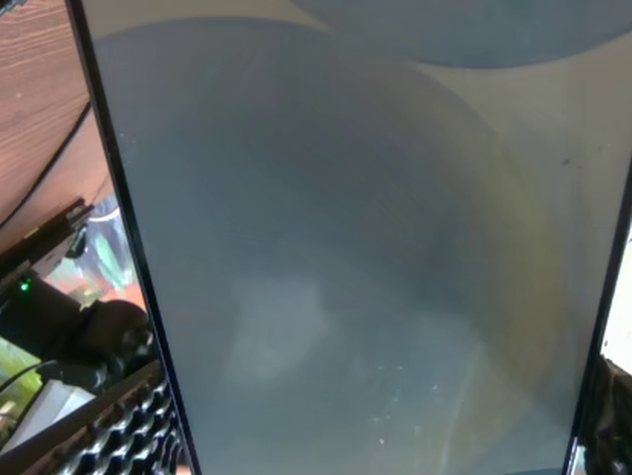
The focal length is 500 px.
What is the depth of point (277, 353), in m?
0.082
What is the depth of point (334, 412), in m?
0.088
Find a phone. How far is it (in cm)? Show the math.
Position in the image: (381, 212)
Endpoints: (123, 211), (631, 211)
Span in pixels = 631 - 123 = 508 px
Real span: about 7.3 cm
Depth = focal length * real span / span in pixels = 500 * 7.3 / 508 = 7.2 cm
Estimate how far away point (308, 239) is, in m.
0.073
